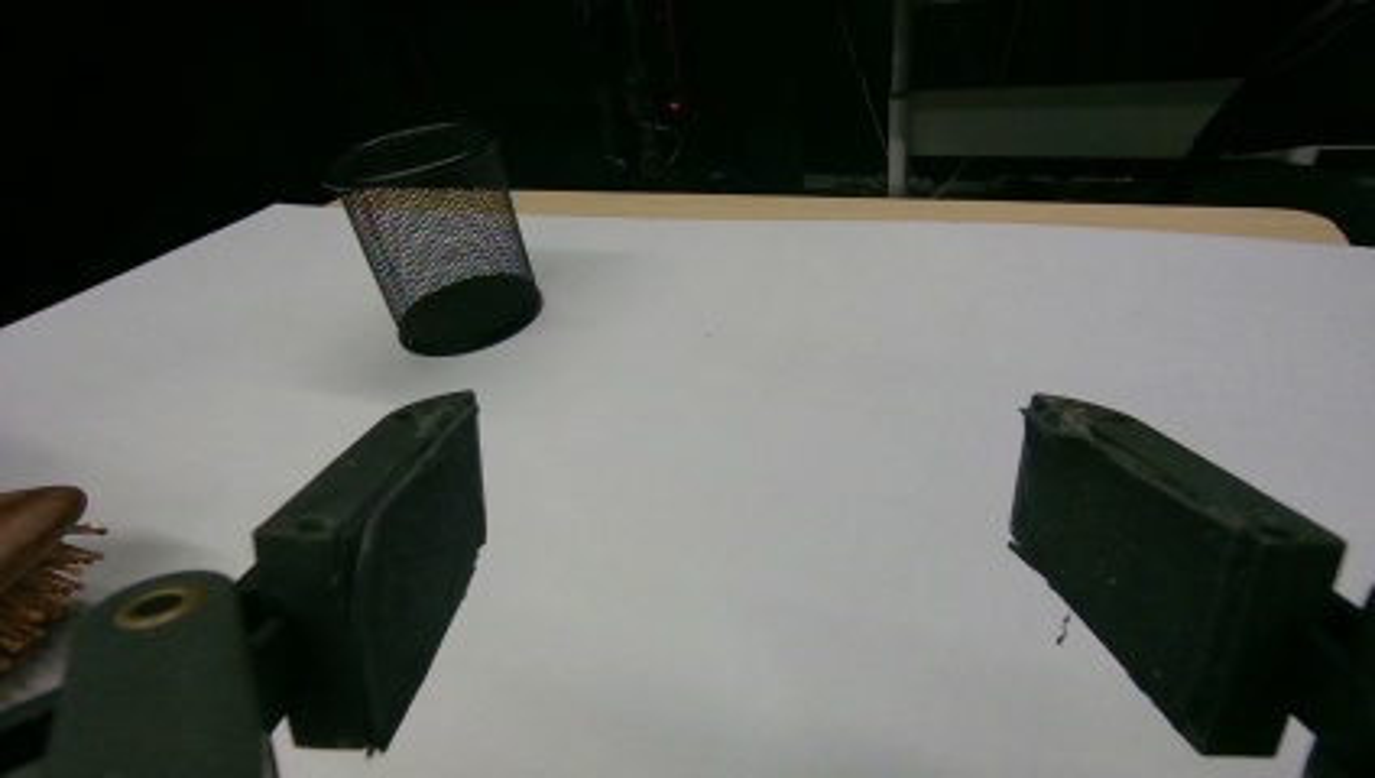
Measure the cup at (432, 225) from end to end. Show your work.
True size ≈ 12.4 cm
Opposite edges: (402, 134), (474, 349)
Apparent size = √((474 - 402)² + (349 - 134)²) = 227 px
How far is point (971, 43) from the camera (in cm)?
163.2
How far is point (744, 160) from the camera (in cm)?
188.7
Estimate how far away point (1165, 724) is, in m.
0.17
